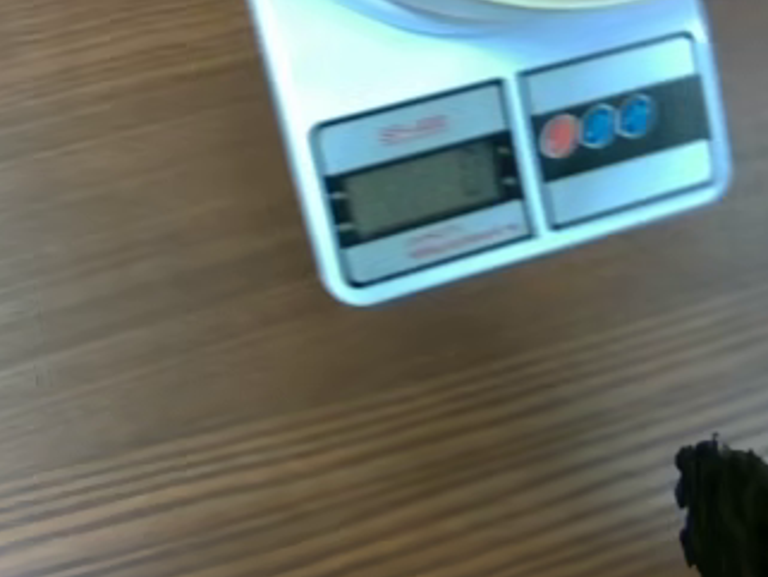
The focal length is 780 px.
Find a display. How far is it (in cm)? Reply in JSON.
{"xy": [439, 185], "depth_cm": 25.7}
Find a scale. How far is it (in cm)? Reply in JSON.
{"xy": [496, 142], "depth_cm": 25.9}
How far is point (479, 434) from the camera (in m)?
0.278
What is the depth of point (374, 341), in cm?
27.2
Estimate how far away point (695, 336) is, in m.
0.293
